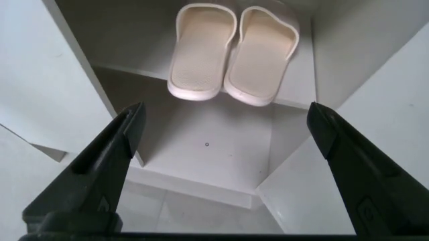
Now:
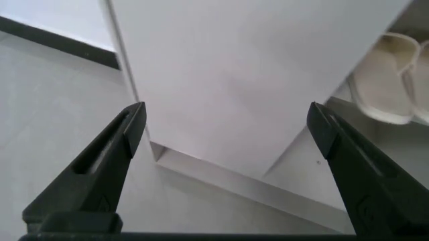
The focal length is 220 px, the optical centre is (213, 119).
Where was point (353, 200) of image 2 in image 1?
on the gripper
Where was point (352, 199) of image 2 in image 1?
on the gripper
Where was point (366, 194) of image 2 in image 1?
on the gripper
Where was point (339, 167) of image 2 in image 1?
on the gripper
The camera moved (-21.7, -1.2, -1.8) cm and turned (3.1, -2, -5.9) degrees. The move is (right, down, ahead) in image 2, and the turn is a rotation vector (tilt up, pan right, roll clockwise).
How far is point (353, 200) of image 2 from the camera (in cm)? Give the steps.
In image 1: it moves with the camera, so can't triangulate
Depth ≈ 8.6 cm
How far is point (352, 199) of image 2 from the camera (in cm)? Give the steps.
In image 1: it moves with the camera, so can't triangulate
Depth ≈ 8.7 cm
